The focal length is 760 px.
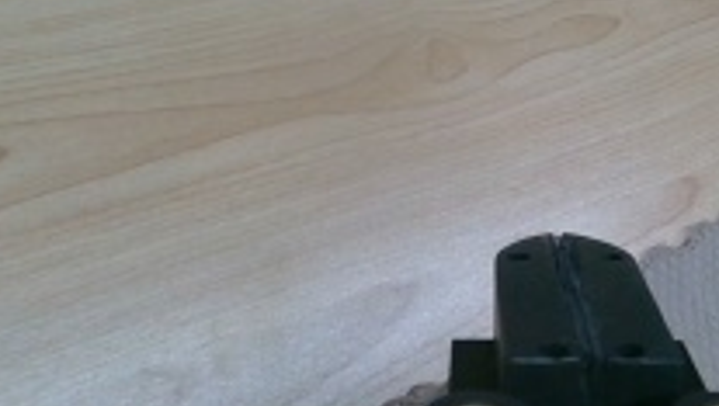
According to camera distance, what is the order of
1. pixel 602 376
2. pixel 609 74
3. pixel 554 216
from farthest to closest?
pixel 609 74
pixel 554 216
pixel 602 376

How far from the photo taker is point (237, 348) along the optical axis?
6.14 inches

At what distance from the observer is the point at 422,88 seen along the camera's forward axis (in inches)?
7.79

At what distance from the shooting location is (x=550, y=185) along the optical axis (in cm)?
18.5

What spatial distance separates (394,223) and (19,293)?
77 millimetres

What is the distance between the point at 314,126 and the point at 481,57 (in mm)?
52

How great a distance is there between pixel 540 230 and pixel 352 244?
0.045 metres

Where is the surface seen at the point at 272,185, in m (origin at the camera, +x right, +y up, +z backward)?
(-0.019, 0.004, -0.178)

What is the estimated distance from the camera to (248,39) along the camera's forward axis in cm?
20.1

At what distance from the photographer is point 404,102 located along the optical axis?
19.5cm

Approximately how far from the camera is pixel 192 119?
0.186 metres

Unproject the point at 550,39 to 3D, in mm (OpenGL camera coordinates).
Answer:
(55, 46, -212)

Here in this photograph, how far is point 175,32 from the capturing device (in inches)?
7.86

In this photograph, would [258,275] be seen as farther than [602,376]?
Yes

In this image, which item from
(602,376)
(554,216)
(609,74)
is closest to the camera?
(602,376)

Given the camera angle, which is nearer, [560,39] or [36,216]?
[36,216]

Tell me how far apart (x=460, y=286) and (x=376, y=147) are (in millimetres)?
41

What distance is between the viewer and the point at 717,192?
0.188 metres

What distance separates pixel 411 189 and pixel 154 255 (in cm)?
5.8

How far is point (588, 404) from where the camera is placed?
0.078 metres

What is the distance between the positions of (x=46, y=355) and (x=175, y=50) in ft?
0.265

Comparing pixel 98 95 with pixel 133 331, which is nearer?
pixel 133 331

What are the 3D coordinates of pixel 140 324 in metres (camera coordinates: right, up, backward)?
(-0.043, -0.024, -0.157)
